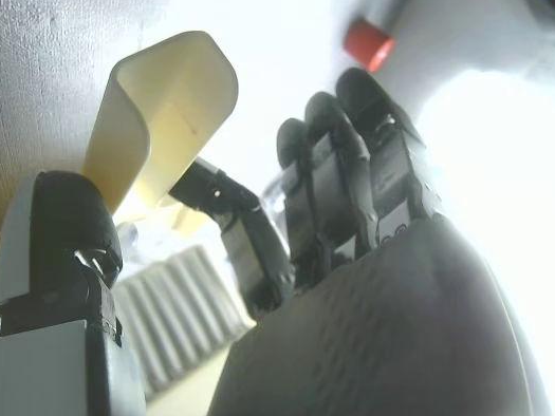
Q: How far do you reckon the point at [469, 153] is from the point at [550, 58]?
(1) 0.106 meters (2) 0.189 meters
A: 1
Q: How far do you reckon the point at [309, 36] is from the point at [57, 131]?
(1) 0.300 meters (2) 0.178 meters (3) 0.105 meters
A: 2
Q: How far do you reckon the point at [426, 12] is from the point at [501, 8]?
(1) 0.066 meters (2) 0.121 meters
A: 1
